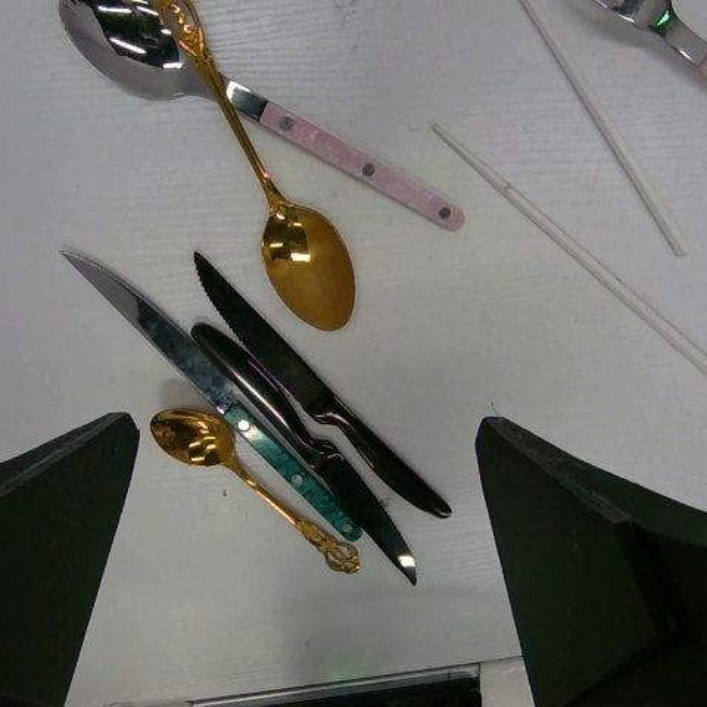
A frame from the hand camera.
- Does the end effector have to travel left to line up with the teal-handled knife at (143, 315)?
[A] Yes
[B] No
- A
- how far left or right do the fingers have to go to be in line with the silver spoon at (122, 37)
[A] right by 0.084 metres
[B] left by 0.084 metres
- B
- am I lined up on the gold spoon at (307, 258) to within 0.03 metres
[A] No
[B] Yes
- A
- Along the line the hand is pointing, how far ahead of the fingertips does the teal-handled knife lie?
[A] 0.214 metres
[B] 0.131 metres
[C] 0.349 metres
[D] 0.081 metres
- B
